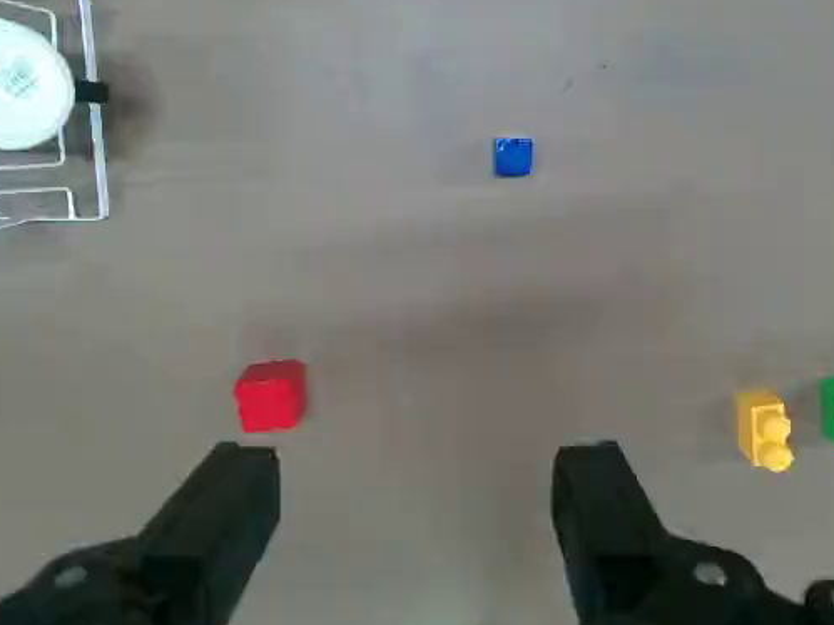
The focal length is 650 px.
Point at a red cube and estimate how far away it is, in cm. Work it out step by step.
Pixel: (273, 388)
Edge pixels: (268, 361), (274, 428)
Apparent span = √((274 - 268)² + (428 - 361)²) = 67 px
Physical span ≈ 6.3 cm
Depth = focal length · physical span / apparent span = 650 · 6.3 / 67 = 61.1 cm
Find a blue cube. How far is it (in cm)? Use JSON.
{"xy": [513, 152], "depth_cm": 56.5}
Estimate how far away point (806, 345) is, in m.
0.626
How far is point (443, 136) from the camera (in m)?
0.579
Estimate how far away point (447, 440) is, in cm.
63.4
